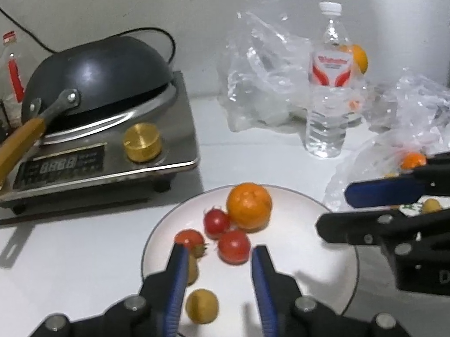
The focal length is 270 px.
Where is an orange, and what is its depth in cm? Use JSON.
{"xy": [249, 202], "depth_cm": 24.1}
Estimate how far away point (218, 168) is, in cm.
37.5
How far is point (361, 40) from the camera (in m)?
0.603
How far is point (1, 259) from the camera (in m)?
0.245
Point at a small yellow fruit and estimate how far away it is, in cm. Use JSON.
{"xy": [203, 303], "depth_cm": 17.5}
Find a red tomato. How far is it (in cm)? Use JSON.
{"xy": [235, 244], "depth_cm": 21.9}
